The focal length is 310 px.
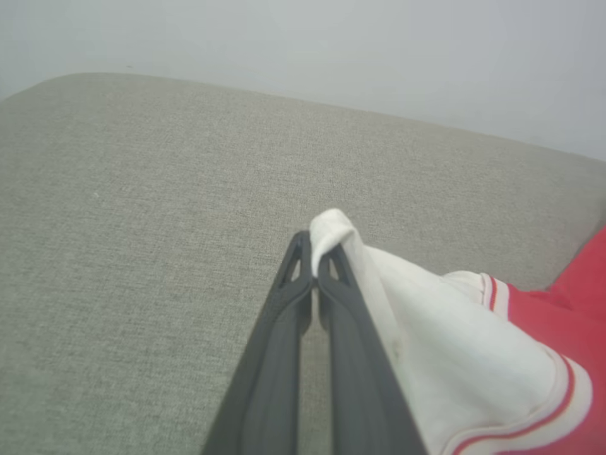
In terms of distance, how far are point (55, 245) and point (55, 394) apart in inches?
3.61

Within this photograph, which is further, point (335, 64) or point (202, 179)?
point (335, 64)

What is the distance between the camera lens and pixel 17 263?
7.35 inches

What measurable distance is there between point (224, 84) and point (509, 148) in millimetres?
501

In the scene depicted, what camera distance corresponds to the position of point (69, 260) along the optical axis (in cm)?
19.1

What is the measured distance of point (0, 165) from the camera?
246 millimetres

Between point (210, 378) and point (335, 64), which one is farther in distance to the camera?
point (335, 64)

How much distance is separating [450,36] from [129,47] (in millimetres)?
569

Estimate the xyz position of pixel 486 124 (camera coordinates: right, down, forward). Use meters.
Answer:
(0.377, -0.212, 0.599)

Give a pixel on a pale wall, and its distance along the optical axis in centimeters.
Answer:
(365,50), 52.3 centimeters

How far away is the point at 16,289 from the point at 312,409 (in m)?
0.17

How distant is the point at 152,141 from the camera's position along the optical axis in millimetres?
282

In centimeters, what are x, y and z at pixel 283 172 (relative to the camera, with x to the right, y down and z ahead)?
(-1.8, -4.8, 26.9)

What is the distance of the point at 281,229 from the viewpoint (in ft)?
0.73

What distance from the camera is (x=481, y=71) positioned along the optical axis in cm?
52.8

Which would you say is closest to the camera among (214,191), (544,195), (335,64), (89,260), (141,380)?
(141,380)

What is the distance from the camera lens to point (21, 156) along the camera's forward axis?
25.5 cm

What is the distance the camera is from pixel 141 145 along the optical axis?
27.8cm

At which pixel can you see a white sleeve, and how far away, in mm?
(338, 229), 90 mm
